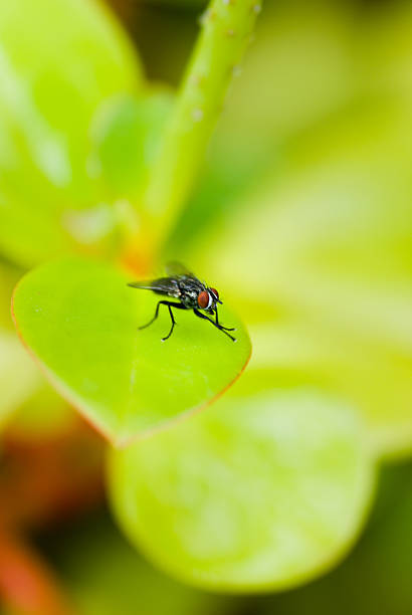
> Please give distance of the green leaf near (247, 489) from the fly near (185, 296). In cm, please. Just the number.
2.1
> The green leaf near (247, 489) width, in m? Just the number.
0.021
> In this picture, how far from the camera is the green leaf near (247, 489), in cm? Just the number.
10.3
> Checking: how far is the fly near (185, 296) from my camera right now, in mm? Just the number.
89
